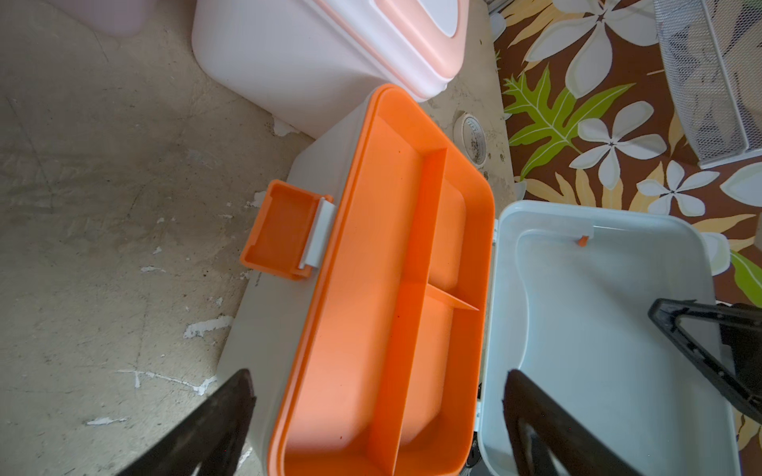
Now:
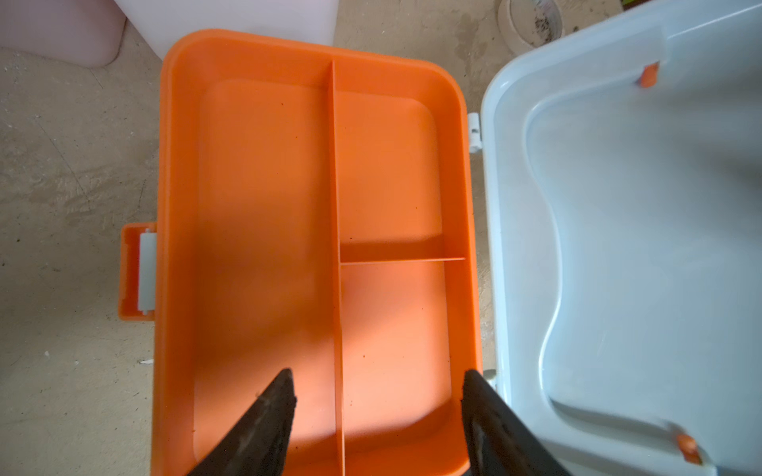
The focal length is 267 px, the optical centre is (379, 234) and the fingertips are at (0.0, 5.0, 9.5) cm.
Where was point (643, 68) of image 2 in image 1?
[581, 236]
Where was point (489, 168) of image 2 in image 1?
[495, 261]
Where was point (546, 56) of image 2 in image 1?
[536, 206]
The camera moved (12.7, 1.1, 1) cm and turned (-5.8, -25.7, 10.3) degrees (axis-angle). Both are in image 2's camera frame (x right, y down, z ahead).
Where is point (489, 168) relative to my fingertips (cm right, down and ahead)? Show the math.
Same point in image 1: (495, 261)
Lens distortion: small
Without the rotation = (495, 261) rotated by (5.8, 25.7, -10.3) degrees = (689, 195)
Disparity in x = 689 − 489 = 200 px
Pixels from centre = 689 − 379 = 310 px
Depth = (focal length × move right − pixels from centre × move ahead) ÷ disparity = (267 × 12.7 − 310 × 1) ÷ 200 = (3390.9 − 310) ÷ 200 = 3080.9 ÷ 200 = 15.4 cm
Right of the camera ≈ 6.3 cm
Down from the camera ≈ -3.6 cm
From the fingertips = (right, down, depth) − fingertips = (6.3, -3.6, 15.4) − (0.0, 5.0, 9.5) = (6.3, -8.6, 5.9) cm
Would closing now pinch that exact spot? no
